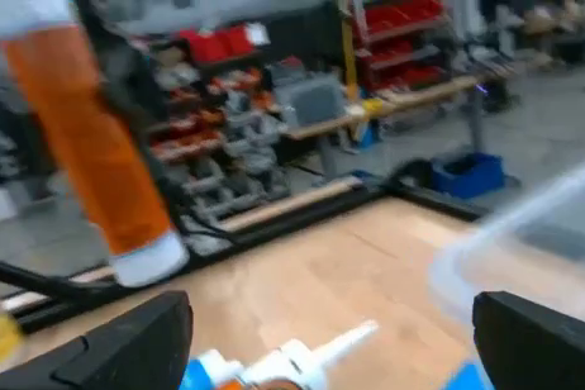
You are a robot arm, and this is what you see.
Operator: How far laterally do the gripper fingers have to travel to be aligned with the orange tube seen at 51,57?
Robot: left by 147mm
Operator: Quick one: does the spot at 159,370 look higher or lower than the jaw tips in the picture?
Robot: lower
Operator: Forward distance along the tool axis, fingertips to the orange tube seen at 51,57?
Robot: 153mm
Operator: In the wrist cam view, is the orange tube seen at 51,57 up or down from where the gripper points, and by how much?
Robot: up by 66mm
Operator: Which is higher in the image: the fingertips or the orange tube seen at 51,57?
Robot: the orange tube seen at 51,57
